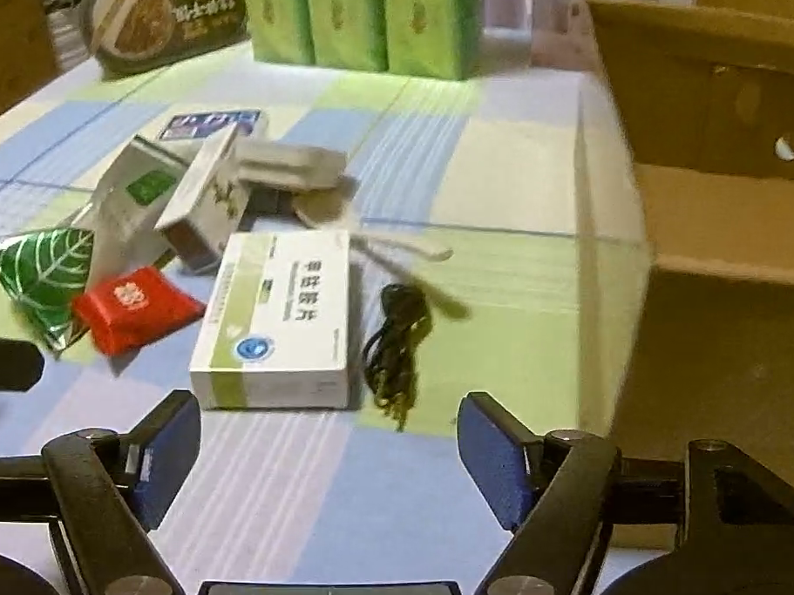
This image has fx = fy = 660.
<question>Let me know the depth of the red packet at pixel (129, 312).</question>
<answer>329 mm</answer>
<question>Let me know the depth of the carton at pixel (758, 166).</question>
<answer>419 mm</answer>
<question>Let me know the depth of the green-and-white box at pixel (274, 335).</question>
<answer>299 mm</answer>
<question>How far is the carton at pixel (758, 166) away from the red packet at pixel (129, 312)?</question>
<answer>453 mm</answer>
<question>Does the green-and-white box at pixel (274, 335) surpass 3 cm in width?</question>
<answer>yep</answer>
